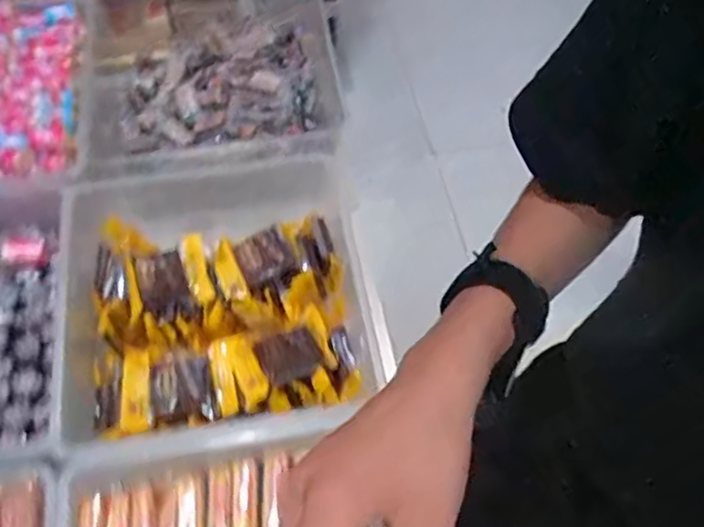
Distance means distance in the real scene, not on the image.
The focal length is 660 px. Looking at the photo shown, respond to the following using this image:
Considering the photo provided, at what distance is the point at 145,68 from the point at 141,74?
0.012 m

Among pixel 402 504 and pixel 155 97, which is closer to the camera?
pixel 402 504

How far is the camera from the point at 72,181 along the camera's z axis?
0.674m

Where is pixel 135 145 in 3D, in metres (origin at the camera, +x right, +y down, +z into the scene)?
(-0.252, -0.138, 0.753)

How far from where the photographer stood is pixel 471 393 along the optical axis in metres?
0.335

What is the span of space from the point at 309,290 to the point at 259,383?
12.1cm

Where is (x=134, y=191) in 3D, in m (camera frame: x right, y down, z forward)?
(-0.233, -0.078, 0.693)

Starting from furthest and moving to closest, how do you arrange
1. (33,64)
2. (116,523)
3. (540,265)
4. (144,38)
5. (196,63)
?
(144,38) → (196,63) → (33,64) → (116,523) → (540,265)

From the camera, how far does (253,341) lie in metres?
0.663

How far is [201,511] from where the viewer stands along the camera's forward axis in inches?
20.66

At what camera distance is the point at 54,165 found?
675 millimetres

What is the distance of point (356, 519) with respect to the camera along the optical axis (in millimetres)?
301

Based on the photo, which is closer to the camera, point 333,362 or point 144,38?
point 333,362

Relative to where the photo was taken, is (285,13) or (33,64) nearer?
(33,64)

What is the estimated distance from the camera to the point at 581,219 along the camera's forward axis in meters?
0.408

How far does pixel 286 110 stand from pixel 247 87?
5.4cm

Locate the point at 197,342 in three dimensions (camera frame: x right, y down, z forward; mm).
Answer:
(-160, 82, 676)

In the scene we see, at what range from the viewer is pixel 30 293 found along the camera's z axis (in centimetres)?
64.4

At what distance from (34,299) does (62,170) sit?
0.454ft

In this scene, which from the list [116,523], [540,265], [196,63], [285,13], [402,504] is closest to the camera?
[402,504]

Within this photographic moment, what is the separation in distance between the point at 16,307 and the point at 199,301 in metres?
0.181

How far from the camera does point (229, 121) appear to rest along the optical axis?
0.765 m
